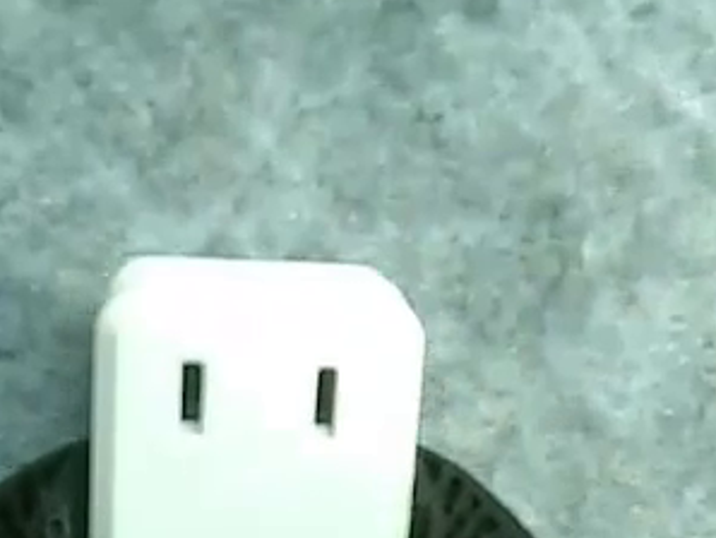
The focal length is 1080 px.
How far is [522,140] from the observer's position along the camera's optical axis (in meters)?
0.118

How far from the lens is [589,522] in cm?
12.7

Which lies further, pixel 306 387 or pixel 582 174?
pixel 582 174

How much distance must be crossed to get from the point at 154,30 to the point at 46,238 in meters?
0.025

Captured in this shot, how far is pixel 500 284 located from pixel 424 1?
0.031m

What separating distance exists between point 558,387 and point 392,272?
0.023 meters

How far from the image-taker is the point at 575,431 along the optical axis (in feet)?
0.410

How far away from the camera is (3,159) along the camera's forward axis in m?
0.109

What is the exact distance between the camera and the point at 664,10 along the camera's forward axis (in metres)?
0.118

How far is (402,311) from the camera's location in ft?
0.329

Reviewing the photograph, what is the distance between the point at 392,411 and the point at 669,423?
4.1cm

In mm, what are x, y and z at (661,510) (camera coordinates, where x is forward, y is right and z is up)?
(128, 35, -28)

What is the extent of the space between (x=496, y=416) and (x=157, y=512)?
0.139 ft

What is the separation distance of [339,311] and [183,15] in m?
0.036

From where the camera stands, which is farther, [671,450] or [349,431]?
[671,450]

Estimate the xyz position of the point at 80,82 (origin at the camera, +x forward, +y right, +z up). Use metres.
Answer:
(0.109, -0.028, 0.019)

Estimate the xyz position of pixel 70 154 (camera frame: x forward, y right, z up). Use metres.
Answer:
(0.110, -0.030, 0.012)

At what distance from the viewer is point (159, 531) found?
0.324ft

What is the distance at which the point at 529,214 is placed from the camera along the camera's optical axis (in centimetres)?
11.9

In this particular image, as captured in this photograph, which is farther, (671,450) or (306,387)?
(671,450)

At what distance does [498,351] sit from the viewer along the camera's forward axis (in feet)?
0.399
